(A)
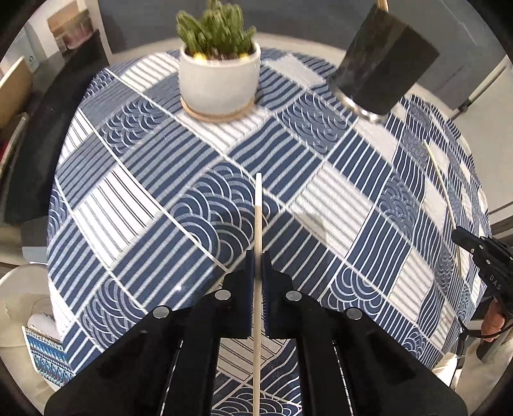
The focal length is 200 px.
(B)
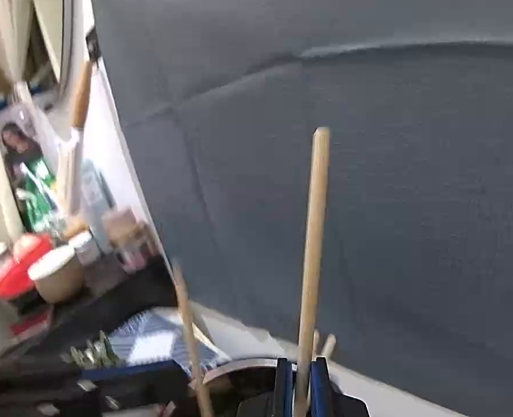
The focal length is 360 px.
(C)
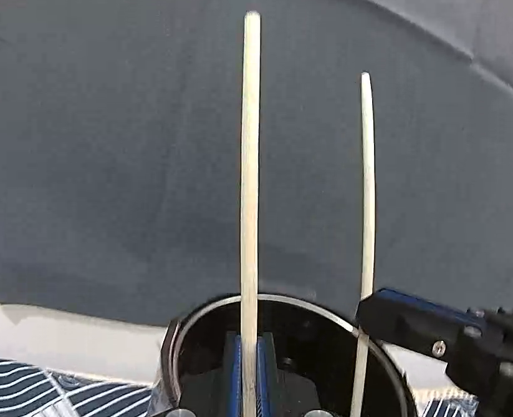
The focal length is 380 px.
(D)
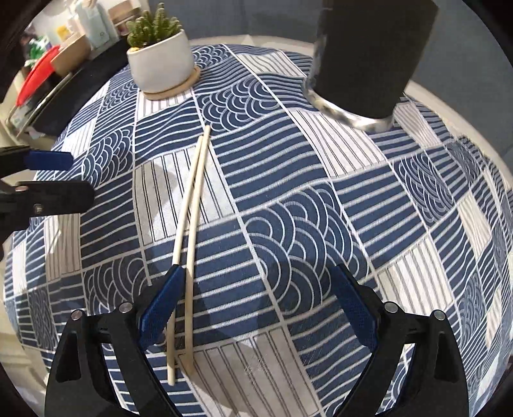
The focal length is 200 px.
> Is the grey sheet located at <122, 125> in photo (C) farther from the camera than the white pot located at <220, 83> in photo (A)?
Yes
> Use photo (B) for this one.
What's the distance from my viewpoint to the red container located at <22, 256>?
22.4 in
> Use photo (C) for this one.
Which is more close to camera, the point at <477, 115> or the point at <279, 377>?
The point at <279, 377>
